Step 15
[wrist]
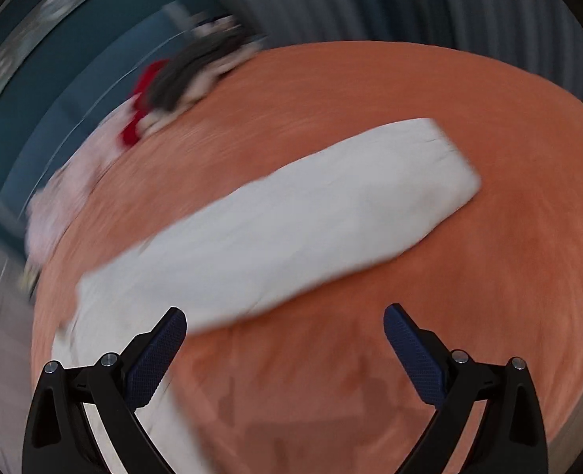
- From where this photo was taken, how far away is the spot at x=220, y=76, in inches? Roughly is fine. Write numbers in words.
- Thirty-one inches
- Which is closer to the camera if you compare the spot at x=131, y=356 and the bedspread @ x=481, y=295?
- The spot at x=131, y=356
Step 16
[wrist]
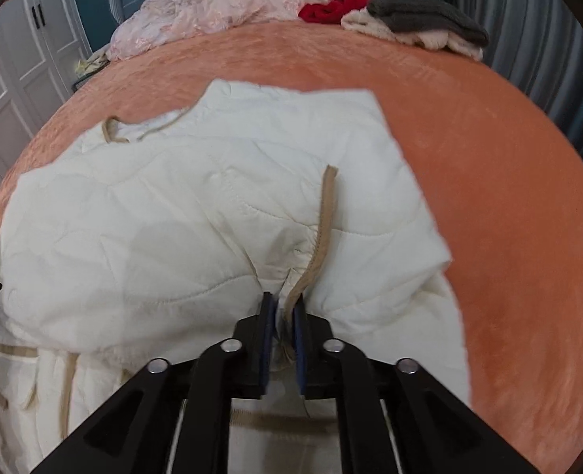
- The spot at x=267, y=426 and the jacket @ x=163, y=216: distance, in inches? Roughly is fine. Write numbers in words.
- Five inches
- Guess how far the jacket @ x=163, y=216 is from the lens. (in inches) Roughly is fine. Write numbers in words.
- Five inches
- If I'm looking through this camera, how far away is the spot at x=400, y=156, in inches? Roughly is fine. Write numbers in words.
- Six inches
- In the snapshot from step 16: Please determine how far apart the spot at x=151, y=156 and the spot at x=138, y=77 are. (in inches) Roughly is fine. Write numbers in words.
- Twenty-one inches
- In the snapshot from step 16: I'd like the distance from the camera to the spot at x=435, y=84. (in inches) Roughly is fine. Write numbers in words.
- Thirteen inches
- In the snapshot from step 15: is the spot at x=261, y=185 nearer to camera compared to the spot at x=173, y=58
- Yes
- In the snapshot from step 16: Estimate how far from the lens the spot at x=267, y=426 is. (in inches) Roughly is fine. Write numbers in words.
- Four inches
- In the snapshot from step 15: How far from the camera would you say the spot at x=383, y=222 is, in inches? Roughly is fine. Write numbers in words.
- Eight inches
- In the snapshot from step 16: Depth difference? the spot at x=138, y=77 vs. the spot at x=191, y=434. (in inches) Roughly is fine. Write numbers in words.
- Sixteen inches
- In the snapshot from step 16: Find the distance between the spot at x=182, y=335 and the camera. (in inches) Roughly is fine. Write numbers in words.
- Four inches
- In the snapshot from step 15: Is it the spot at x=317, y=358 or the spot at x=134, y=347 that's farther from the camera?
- The spot at x=317, y=358
